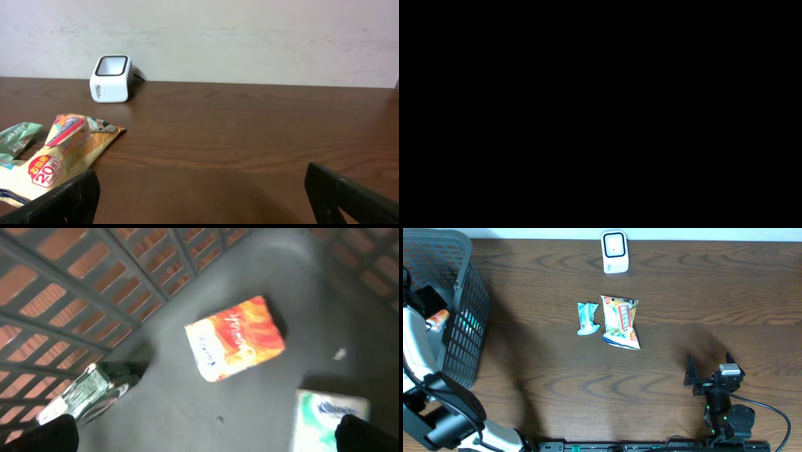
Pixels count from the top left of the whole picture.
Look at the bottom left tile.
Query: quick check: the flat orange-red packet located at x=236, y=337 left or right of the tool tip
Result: Right
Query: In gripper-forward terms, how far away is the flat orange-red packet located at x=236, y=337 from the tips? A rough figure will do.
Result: 13 cm
